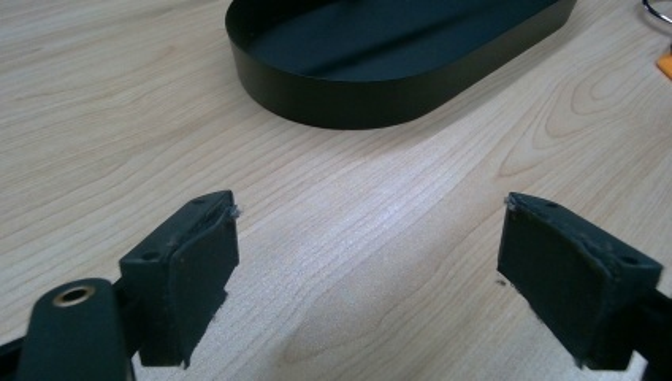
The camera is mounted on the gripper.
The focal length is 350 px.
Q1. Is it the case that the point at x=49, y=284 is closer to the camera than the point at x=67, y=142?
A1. yes

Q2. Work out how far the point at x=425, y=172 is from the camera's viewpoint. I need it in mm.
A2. 171 millimeters

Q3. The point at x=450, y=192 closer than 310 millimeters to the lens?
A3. yes

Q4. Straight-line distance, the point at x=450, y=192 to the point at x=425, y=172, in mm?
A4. 16 millimeters

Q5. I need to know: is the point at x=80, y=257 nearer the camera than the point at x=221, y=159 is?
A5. yes

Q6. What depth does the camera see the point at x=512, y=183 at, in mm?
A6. 166 millimeters

